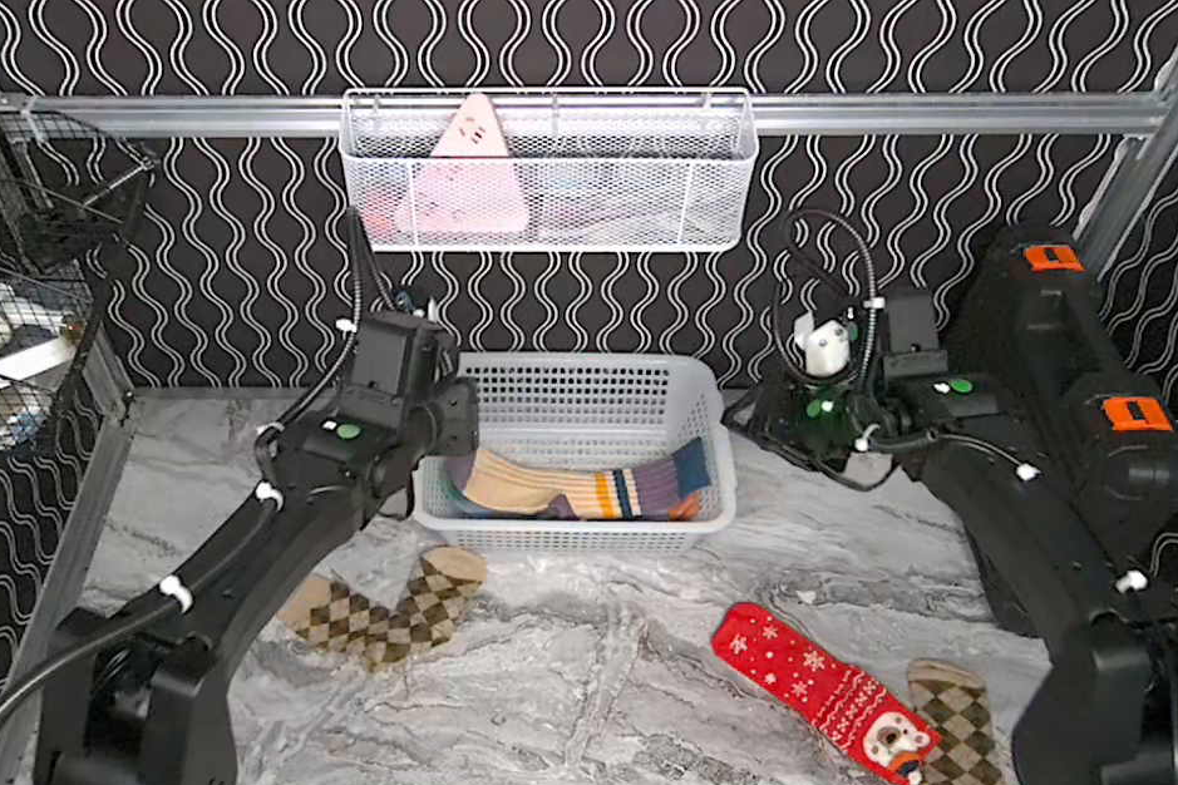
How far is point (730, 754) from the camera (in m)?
0.928
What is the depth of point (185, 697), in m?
0.472
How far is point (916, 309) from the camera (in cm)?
69.9
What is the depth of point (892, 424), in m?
0.660
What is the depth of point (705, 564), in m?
1.064
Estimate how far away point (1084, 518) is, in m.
0.558
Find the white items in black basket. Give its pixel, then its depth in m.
(5, 389), 0.744 m
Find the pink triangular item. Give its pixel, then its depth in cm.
(471, 183), 87.8 cm
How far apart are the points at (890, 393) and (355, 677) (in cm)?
59.2
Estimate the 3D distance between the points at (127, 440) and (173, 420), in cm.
6.2
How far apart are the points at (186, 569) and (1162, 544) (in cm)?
95.9
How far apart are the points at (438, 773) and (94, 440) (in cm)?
67.3
